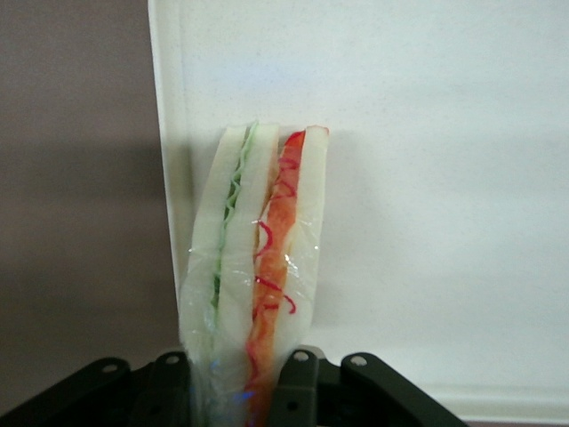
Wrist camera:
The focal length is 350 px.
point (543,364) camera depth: 22.1 cm
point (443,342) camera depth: 21.8 cm
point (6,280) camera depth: 21.9 cm
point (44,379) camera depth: 24.4 cm
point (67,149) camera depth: 19.1 cm
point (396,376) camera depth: 10.6 cm
